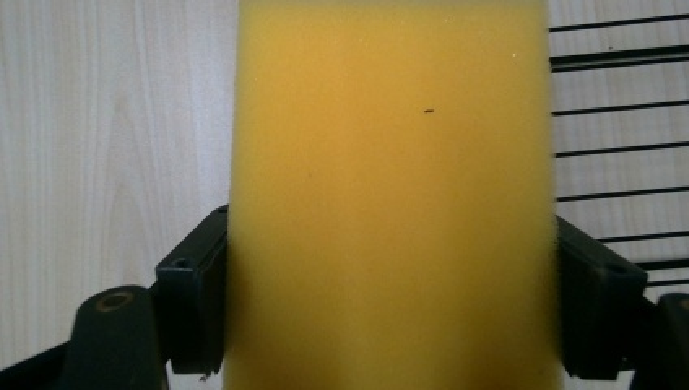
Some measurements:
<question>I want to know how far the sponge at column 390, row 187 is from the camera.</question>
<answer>6.2 centimeters from the camera.</answer>
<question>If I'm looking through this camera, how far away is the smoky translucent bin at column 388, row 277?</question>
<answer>There isn't a smoky translucent bin in this view.</answer>
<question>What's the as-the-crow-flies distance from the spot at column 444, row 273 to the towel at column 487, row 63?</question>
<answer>I can't spot any towel.</answer>
